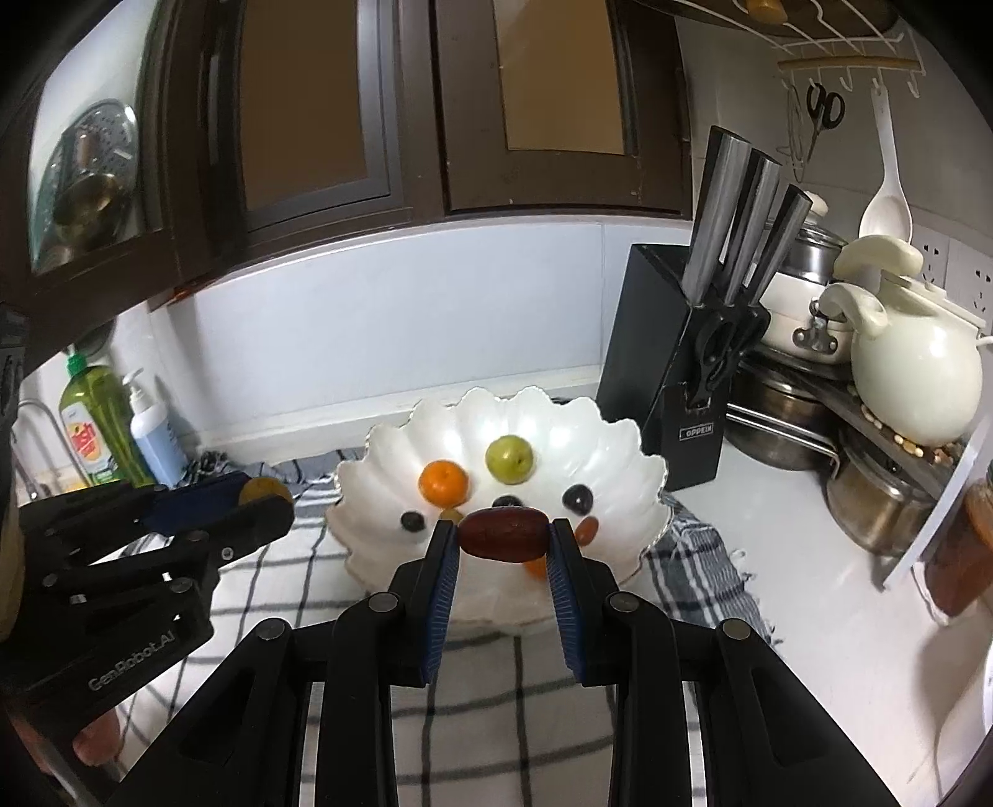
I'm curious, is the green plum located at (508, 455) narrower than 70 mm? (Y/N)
Y
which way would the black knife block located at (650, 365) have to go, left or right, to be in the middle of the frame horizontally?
Left
